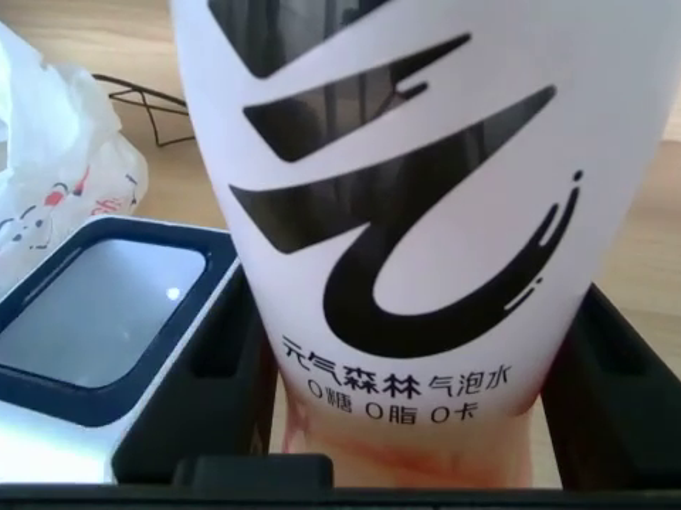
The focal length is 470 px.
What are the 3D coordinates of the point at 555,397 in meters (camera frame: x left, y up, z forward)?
(-0.044, -0.029, 0.093)

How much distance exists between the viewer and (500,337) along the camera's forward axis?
2.79 inches

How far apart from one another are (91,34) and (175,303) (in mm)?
526

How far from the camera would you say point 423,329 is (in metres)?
0.07

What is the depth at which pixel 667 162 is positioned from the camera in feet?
1.15

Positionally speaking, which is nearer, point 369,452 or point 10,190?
point 369,452

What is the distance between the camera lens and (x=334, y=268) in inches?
2.54

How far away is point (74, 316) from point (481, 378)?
17.2cm

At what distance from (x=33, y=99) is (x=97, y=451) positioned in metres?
0.26

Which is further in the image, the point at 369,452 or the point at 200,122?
the point at 369,452

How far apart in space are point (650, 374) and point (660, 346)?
0.18m

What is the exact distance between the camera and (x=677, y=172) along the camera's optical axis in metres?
0.34

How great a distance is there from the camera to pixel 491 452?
90 mm

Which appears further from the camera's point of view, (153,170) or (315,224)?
(153,170)

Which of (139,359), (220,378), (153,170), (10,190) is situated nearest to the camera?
(220,378)

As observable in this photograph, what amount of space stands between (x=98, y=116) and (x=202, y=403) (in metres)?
0.32

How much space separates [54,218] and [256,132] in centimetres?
28.1

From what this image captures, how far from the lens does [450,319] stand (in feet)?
0.22

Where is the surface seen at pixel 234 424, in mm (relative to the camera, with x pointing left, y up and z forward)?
(16, -26, 74)

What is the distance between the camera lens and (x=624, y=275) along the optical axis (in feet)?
0.87

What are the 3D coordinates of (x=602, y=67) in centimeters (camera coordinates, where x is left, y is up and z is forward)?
(-2.7, 2.0, 4.8)

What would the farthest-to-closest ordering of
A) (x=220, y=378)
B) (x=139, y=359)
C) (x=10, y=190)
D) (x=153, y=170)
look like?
(x=153, y=170)
(x=10, y=190)
(x=139, y=359)
(x=220, y=378)

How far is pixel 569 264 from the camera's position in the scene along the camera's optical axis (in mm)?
66
